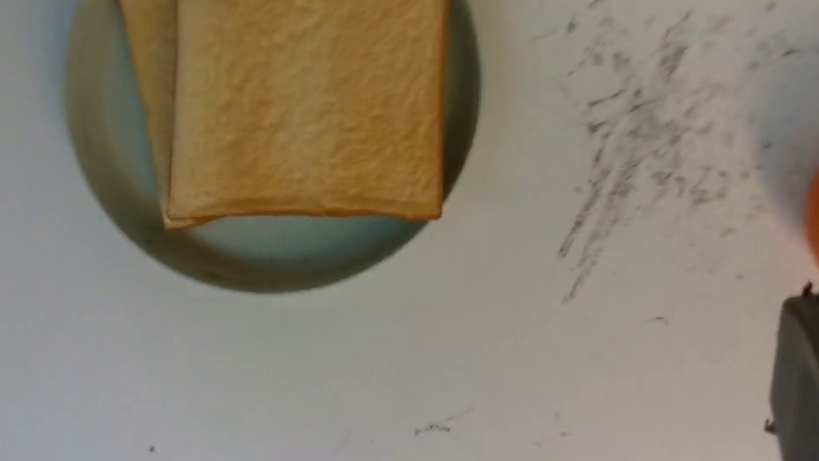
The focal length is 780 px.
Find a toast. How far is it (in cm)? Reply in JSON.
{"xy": [311, 65], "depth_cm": 34.3}
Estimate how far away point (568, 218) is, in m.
0.383
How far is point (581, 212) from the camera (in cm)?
38.3
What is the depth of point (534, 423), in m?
0.376
